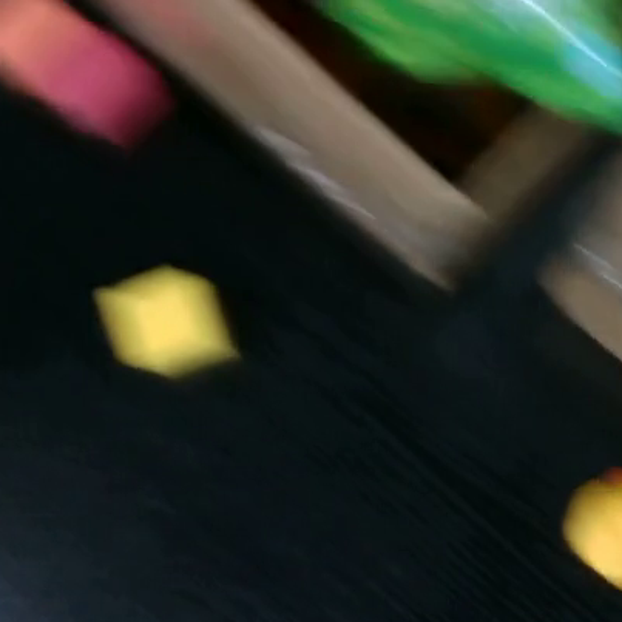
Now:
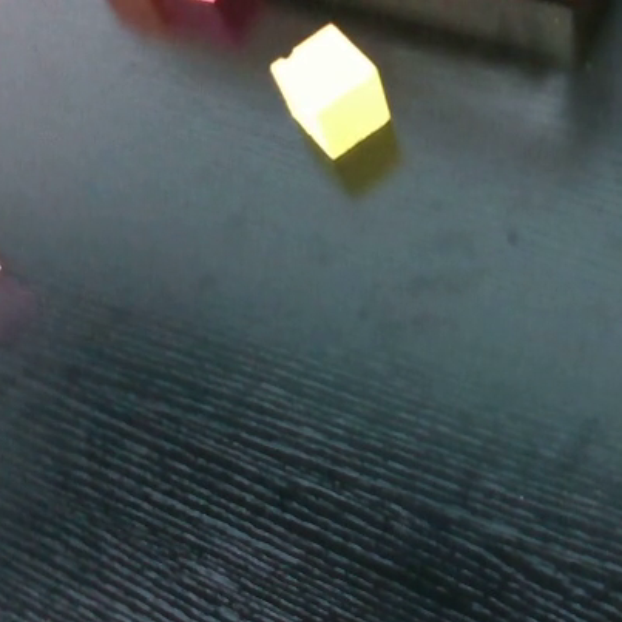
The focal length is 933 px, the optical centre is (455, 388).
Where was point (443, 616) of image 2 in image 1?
out of view
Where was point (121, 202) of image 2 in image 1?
out of view
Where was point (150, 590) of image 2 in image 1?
out of view
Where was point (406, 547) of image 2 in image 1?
out of view
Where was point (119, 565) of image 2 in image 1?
out of view
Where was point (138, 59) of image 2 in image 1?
out of view
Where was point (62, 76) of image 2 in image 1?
out of view
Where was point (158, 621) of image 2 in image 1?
out of view
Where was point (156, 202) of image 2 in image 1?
out of view
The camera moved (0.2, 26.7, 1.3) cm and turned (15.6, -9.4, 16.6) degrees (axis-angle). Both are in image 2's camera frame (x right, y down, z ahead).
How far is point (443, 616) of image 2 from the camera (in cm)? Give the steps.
Match in image 1: out of view, so can't triangulate
Estimated depth ≈ 35.6 cm
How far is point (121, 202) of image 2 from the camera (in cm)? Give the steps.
Match in image 1: out of view, so can't triangulate
Estimated depth ≈ 44.2 cm
